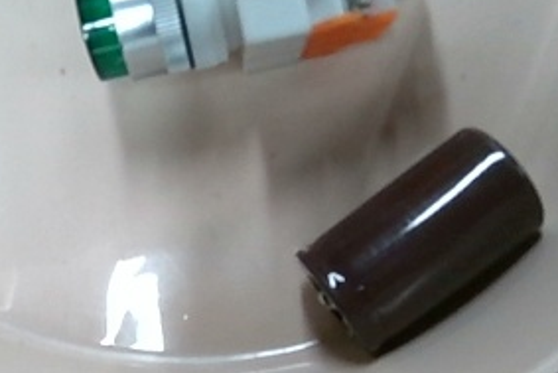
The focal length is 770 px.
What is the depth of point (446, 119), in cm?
20.2
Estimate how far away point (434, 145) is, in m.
0.202
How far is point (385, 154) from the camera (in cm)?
20.4
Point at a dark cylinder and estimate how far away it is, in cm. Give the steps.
Location: (428, 241)
Edges: (335, 312), (522, 170)
Apparent size = sqrt((522 - 335)^2 + (312 - 170)^2) = 235 px
Real size ≈ 5.5 cm
Distance from the camera = focal length * real size / apparent size = 770 * 5.5 / 235 = 18.0 cm
